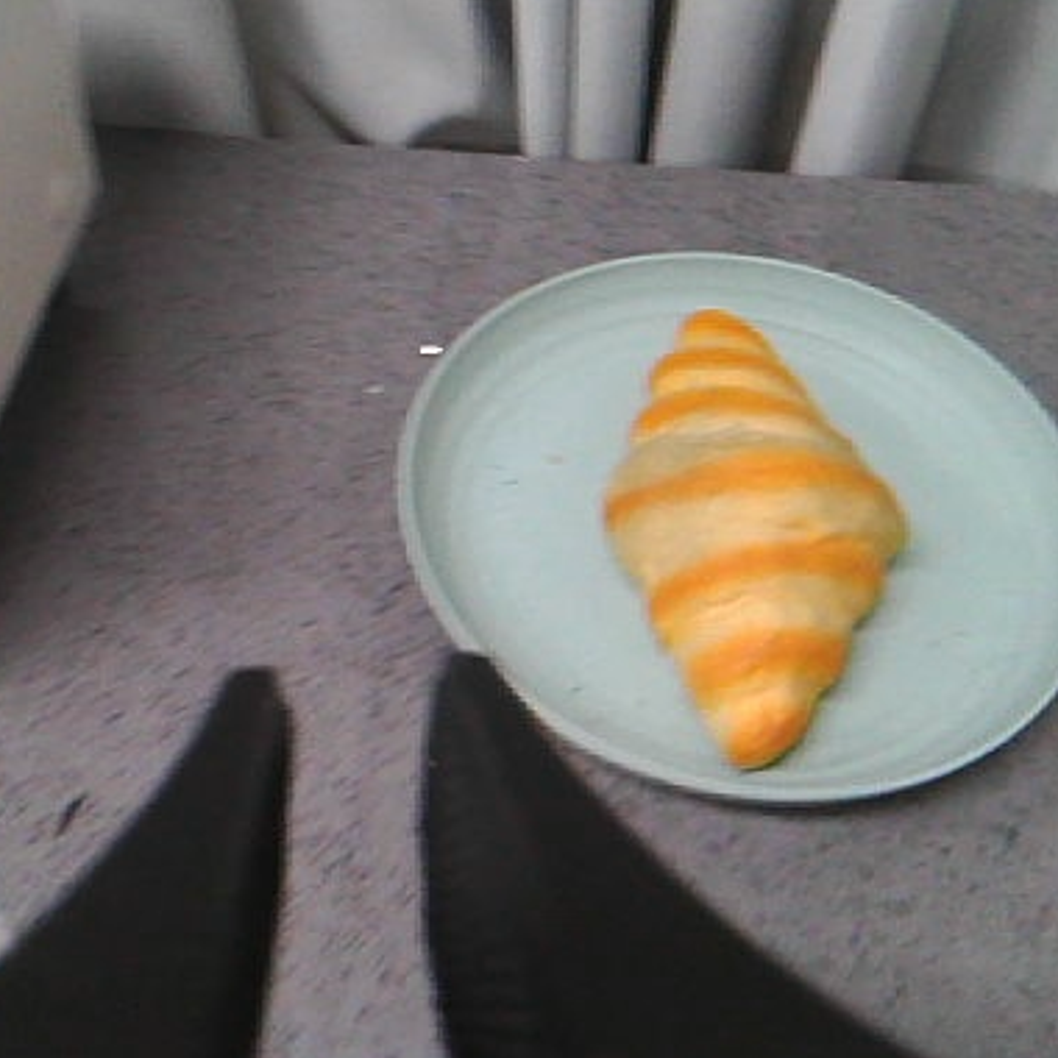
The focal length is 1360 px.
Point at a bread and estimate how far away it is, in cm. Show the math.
Position in the image: (755, 530)
Edges: (638, 417), (844, 666)
Size in the image = √((844 - 638)² + (666 - 417)²) = 323 px
Real size ≈ 9.1 cm
Depth = focal length × real size / size in the image = 1360 × 9.1 / 323 = 38.3 cm
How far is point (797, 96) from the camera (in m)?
0.536
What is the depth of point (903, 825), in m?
0.359
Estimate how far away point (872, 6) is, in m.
0.484
